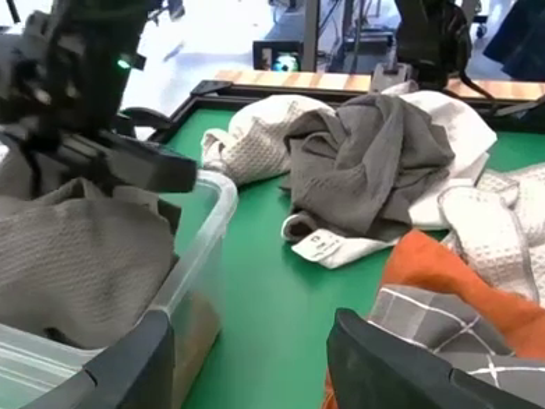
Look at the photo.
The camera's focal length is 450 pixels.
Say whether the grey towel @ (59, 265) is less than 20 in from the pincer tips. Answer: Yes.
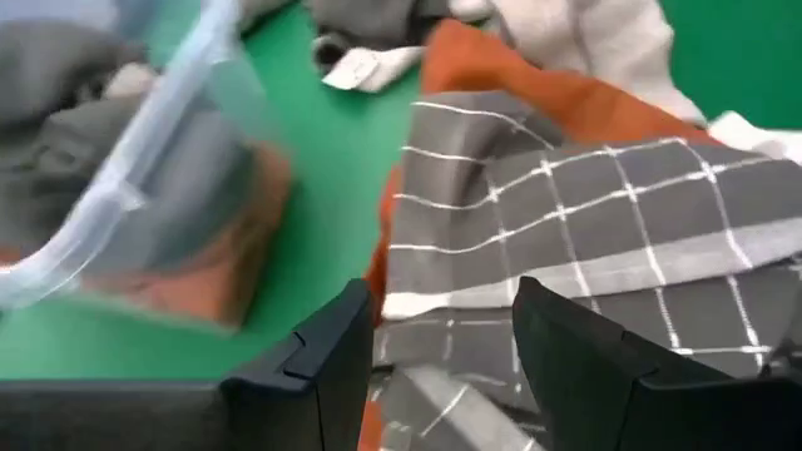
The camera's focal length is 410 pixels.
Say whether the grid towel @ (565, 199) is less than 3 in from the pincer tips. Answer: No.
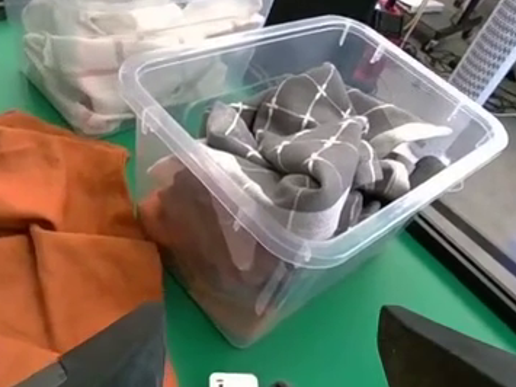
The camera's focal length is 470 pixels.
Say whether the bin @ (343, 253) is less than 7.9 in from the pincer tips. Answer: Yes.
